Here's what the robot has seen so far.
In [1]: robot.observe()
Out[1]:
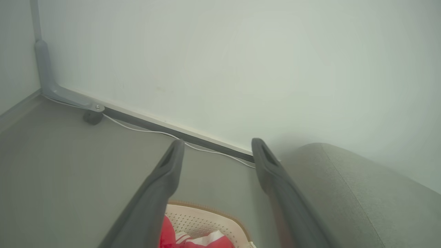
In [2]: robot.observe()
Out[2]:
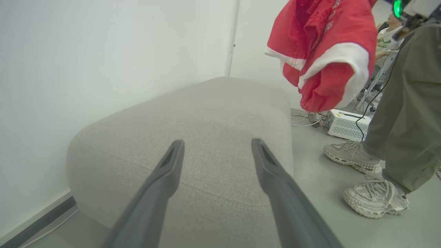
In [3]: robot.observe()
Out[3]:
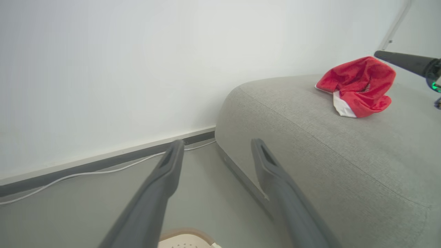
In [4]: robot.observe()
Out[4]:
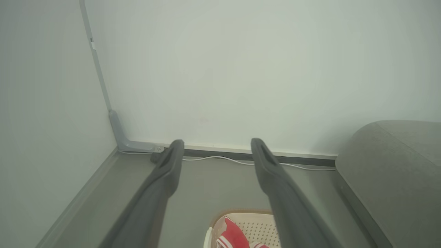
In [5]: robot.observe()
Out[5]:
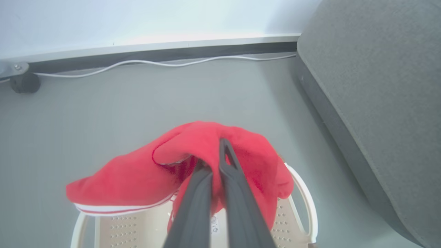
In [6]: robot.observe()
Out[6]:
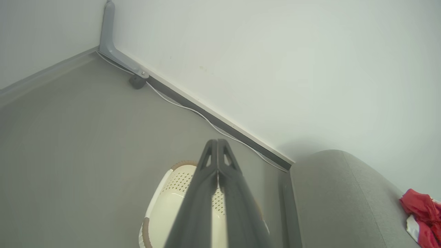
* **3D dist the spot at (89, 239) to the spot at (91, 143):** 0.264 m
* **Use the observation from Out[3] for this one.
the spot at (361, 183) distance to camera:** 0.295 m
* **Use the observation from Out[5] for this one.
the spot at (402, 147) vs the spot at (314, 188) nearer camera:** the spot at (402, 147)
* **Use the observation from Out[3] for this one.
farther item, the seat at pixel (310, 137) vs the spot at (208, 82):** the spot at (208, 82)
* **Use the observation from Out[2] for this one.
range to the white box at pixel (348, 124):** 1.191 m
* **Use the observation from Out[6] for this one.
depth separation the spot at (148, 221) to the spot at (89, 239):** 0.056 m
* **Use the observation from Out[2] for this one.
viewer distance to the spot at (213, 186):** 0.307 m
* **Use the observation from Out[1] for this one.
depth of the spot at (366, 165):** 0.592 m
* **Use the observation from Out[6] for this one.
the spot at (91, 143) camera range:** 0.496 m
